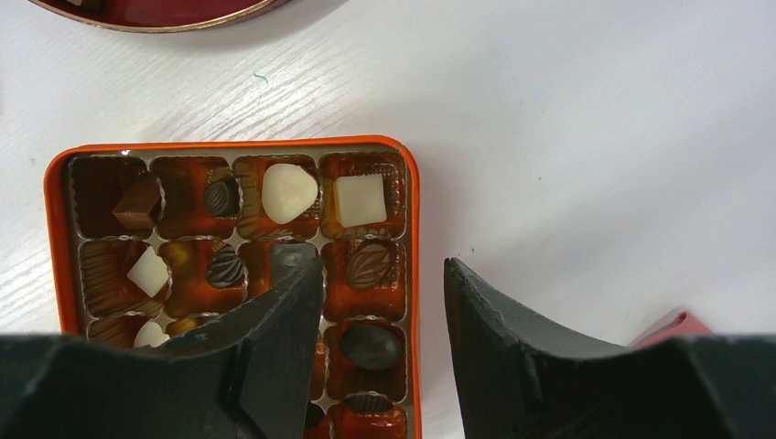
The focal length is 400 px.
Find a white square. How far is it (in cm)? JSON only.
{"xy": [360, 196], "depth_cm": 21.5}
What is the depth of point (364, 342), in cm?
22.8
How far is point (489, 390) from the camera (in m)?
0.085
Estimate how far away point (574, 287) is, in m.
0.239
